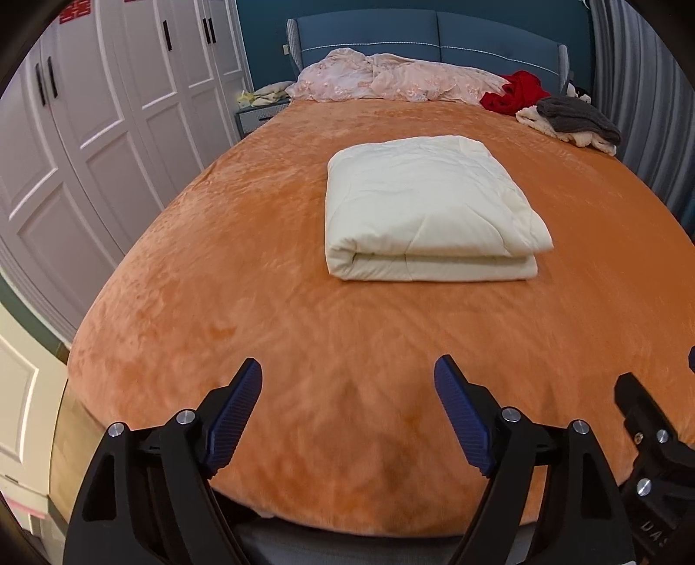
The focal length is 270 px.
Operator: Tell me the distance between the camera and the red garment at (x=514, y=93).
Robot: It's about 87.5 centimetres away.
Operator: Depth-wise, the spot at pixel (x=172, y=234) or the spot at pixel (x=408, y=305): which comes first?
Robot: That would be the spot at pixel (x=408, y=305).
Operator: What is the distance between the camera and the cream quilted garment at (x=426, y=208)?
Robot: The camera is 24.4 centimetres from the cream quilted garment at (x=426, y=208).
Operator: What's the camera's distance to the orange bed cover at (x=260, y=330)?
Robot: That's 27.4 centimetres.
Operator: How far does the spot at pixel (x=421, y=239) lie from the point of view of this shot?
Robot: That's 24.8 centimetres.
Operator: delta depth the spot at pixel (x=433, y=81) vs the spot at pixel (x=236, y=348)?
Robot: 71.9 centimetres behind.
Operator: Which sits in front relative to the camera, the spot at pixel (x=177, y=438) or the spot at pixel (x=328, y=317)?
Robot: The spot at pixel (x=177, y=438) is in front.
